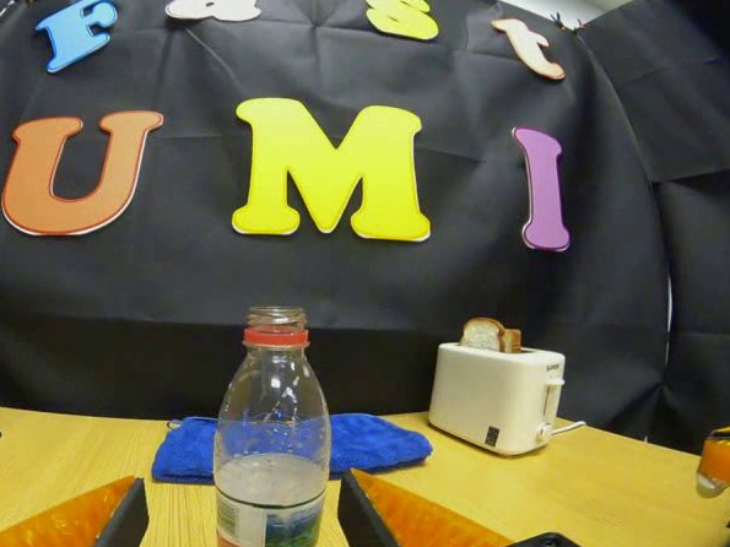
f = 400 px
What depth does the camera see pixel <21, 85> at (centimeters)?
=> Approximately 46.6 cm
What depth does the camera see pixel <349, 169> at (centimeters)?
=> Approximately 64.9 cm
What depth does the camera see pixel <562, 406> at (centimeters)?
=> Approximately 72.8 cm
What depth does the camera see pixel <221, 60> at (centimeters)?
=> Approximately 62.1 cm
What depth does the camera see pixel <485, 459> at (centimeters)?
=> Approximately 46.9 cm
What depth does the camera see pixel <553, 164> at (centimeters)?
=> Approximately 76.0 cm
